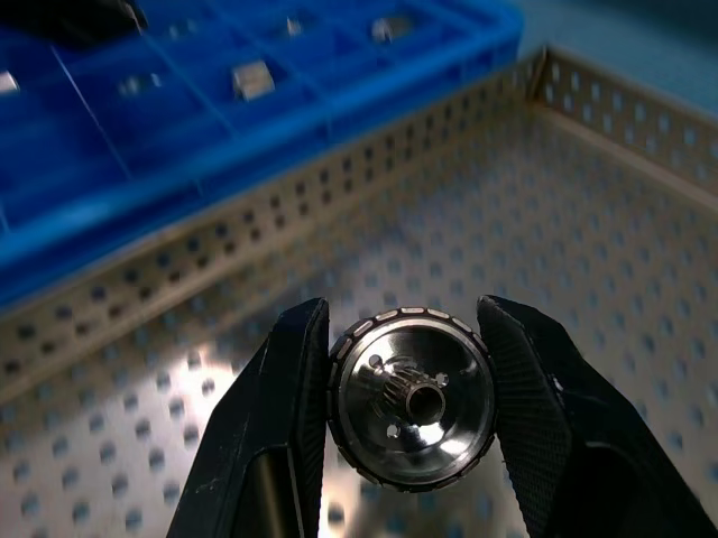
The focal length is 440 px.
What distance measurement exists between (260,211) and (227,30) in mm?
180

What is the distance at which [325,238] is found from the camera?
0.237 meters

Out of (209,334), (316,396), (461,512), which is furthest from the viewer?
(209,334)

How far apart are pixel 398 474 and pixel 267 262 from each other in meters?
0.160

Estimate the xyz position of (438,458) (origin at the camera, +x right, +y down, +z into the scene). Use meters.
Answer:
(0.016, 0.035, 0.082)

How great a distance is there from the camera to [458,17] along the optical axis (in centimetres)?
28.6

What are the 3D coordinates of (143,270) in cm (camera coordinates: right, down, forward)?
(-8.9, 0.1, 18.8)

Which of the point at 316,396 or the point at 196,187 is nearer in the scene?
the point at 316,396

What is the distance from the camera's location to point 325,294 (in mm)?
217

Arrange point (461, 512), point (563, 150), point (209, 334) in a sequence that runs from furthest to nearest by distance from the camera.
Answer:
point (563, 150), point (209, 334), point (461, 512)

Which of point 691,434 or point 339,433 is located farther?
point 691,434

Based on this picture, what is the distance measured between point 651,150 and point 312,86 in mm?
203

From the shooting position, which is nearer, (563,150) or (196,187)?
(196,187)

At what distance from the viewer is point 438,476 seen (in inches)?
3.19

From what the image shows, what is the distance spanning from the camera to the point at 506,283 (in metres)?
0.218

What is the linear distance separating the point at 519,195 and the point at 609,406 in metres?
0.211

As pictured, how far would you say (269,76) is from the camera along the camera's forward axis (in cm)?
27.4

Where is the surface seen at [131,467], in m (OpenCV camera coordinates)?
(-0.084, 0.076, 0.168)

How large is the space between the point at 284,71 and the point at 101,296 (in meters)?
0.179

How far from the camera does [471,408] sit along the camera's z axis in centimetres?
8.4

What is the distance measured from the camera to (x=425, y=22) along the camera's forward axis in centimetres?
30.4

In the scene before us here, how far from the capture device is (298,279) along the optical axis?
8.75 inches

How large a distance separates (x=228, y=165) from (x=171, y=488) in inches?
5.22
